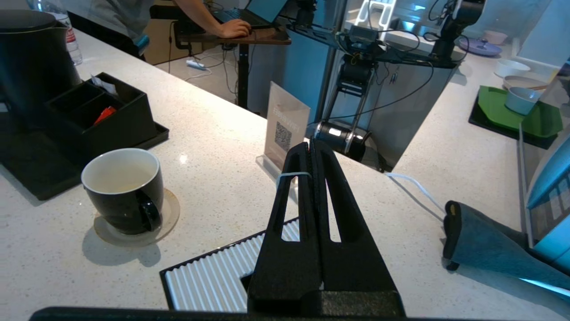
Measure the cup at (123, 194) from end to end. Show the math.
True size ≈ 11.8 cm
Opposite edges: (116, 150), (130, 234)
Size in pixels = √((130 - 116)² + (234 - 150)²) = 85 px
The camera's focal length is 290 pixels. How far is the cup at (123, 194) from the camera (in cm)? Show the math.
Depth = focal length · true size / size in pixels = 290 · 11.8 / 85 = 40.3 cm
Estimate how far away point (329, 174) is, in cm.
11.1
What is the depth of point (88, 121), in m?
0.52
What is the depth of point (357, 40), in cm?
118.3
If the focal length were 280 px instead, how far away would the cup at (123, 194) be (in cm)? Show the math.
Depth = focal length · true size / size in pixels = 280 · 11.8 / 85 = 38.9 cm
